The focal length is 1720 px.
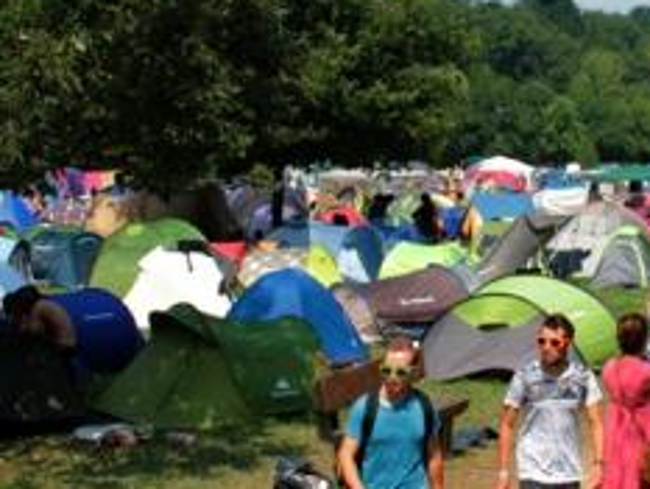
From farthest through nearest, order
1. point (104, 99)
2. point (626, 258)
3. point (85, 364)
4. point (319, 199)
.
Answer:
point (319, 199) → point (626, 258) → point (85, 364) → point (104, 99)

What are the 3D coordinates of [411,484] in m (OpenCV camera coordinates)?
(0.35, 0.98, 7.03)

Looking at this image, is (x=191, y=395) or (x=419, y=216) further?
(x=419, y=216)

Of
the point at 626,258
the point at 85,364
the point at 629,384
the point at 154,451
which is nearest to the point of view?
the point at 629,384

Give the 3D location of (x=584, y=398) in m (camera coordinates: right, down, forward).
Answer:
(1.16, 0.69, 7.64)

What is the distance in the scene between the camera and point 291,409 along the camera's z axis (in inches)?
545

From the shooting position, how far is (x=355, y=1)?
36.4 meters

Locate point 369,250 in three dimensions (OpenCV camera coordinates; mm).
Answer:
(658, 82, 25410)

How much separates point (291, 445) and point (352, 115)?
24.6m

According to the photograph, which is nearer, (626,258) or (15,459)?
(15,459)

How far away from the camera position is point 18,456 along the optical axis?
479 inches

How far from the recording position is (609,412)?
8.28m

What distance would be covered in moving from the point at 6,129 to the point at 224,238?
2481 cm

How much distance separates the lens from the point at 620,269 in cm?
2561

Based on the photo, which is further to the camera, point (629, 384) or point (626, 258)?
point (626, 258)

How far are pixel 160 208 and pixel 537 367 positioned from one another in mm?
25737

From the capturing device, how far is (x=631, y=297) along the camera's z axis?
24.3 m

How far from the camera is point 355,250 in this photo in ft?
82.3

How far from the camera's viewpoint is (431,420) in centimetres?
708

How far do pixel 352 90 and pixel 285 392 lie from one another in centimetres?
2312

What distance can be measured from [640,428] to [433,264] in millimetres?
13140

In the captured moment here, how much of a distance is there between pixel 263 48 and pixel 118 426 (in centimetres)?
326

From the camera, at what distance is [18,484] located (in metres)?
11.2
